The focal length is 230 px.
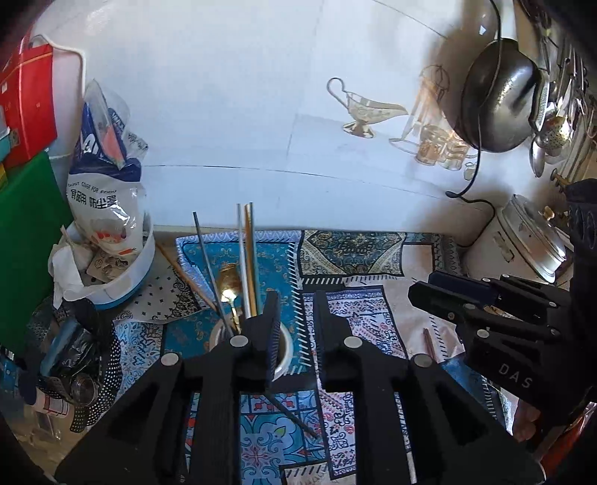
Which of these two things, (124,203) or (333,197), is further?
(333,197)

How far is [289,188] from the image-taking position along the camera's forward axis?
1.212ft

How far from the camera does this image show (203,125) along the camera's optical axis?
0.891 feet

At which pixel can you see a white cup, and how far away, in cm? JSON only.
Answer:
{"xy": [285, 358], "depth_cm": 22.6}

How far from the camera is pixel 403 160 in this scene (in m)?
0.349

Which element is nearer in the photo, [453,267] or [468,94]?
[468,94]

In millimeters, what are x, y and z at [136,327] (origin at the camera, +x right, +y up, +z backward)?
(-260, -139, -279)

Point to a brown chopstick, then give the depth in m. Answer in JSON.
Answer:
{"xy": [428, 341], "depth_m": 0.363}

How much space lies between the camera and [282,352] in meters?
0.233

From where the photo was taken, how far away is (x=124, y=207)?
8.88 inches

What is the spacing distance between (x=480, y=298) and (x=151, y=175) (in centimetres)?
43.8

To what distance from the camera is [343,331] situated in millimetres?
85

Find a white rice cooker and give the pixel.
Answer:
(518, 238)

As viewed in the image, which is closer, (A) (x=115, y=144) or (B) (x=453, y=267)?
(A) (x=115, y=144)

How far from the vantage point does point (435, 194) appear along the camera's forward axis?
1.347 ft

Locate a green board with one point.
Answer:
(22, 238)

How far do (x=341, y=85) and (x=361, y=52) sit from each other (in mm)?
58

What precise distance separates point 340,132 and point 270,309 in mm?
289

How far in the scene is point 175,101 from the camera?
0.235 metres

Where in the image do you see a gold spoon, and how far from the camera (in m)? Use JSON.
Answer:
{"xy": [228, 283], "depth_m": 0.226}

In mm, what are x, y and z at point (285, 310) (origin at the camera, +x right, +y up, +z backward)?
(-22, -117, -370)

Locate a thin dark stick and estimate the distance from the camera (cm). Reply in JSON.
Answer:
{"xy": [290, 415], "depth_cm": 24.7}

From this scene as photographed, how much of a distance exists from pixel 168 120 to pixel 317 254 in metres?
0.364
